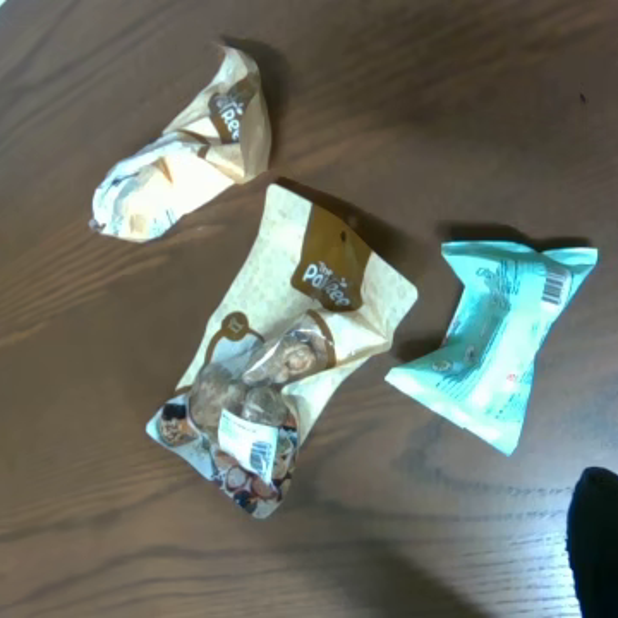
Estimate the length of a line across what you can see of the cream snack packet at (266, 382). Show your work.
True size ≈ 20.4 cm
Endpoints: (214, 481), (349, 230)
Apparent size = √((349 − 214)² + (481 − 230)²) = 285 px
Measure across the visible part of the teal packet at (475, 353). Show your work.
True size ≈ 11.1 cm
Endpoints: (448, 417), (523, 246)
Apparent size = √((523 − 448)² + (417 − 246)²) = 187 px
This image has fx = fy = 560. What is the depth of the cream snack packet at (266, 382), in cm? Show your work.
Distance = focal length × true size / apparent size = 560 × 20.4 / 285 = 40.1 cm
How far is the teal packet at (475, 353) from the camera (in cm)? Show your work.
Distance = focal length × true size / apparent size = 560 × 11.1 / 187 = 33.2 cm
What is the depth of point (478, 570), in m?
0.36
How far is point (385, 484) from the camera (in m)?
0.39
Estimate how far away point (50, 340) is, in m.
0.55
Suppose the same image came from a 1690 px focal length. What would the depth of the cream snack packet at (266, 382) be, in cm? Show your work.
Distance = focal length × true size / apparent size = 1690 × 20.4 / 285 = 121.0 cm
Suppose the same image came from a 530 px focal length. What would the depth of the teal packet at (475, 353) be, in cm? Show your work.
Distance = focal length × true size / apparent size = 530 × 11.1 / 187 = 31.5 cm
